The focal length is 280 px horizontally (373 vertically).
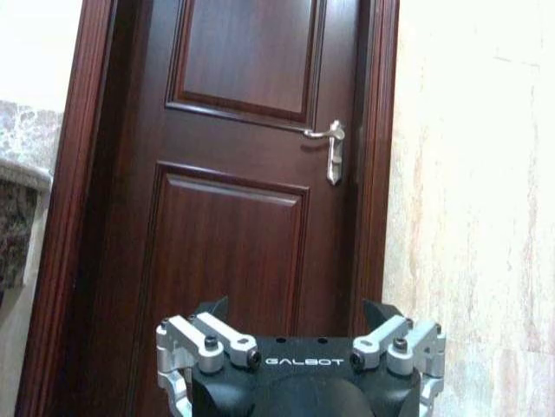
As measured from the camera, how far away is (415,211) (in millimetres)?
737

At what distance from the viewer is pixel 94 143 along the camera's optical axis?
0.671 metres

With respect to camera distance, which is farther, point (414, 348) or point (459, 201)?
point (459, 201)

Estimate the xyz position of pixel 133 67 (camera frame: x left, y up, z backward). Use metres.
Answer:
(0.439, 0.321, -0.796)

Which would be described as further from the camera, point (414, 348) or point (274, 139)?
point (274, 139)

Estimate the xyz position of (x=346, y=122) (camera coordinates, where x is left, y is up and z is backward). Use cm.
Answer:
(-19.0, 21.2, -84.8)

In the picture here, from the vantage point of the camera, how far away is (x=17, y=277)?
0.615 m

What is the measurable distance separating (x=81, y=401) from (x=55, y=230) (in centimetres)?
34.2

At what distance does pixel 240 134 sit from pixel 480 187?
678 millimetres

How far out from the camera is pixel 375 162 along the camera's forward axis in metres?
0.725

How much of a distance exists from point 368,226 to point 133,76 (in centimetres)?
73.2

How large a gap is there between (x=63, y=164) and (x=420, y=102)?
91.7 cm

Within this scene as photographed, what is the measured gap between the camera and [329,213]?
0.818m

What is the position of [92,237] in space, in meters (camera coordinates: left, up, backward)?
(0.486, -0.042, -0.696)

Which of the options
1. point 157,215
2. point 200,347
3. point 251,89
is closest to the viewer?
point 200,347

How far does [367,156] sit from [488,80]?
1.340 ft

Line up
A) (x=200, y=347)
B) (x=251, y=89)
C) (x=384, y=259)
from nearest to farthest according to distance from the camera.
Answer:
(x=200, y=347), (x=384, y=259), (x=251, y=89)

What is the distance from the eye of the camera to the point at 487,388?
27.76 inches

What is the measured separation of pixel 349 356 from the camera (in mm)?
123

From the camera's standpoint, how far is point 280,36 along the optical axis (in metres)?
0.855

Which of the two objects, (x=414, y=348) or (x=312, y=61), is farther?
(x=312, y=61)

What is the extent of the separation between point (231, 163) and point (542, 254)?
0.875 meters

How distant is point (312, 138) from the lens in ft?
2.736
